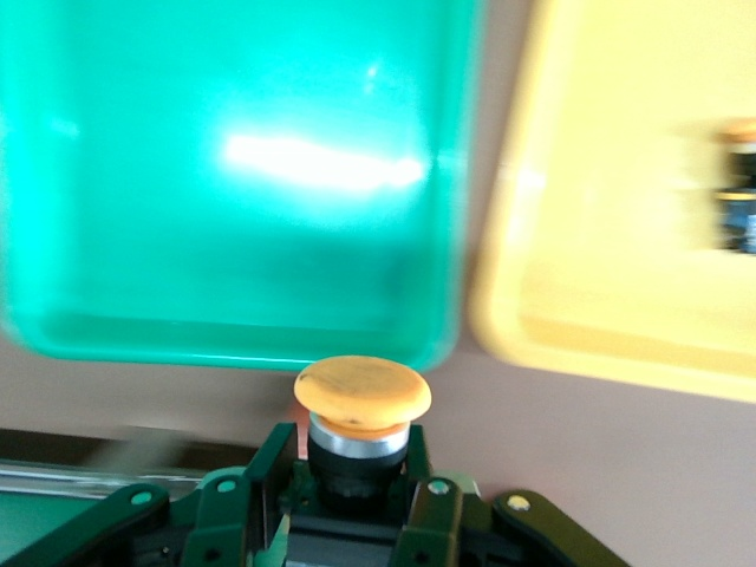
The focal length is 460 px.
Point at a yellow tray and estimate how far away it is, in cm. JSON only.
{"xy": [605, 280], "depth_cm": 29.3}
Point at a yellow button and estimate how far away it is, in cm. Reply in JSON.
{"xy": [366, 396], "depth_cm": 12.6}
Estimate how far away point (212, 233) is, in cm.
27.7
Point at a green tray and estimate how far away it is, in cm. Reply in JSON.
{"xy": [234, 176], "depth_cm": 27.1}
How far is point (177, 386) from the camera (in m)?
0.293
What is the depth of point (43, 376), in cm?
28.7
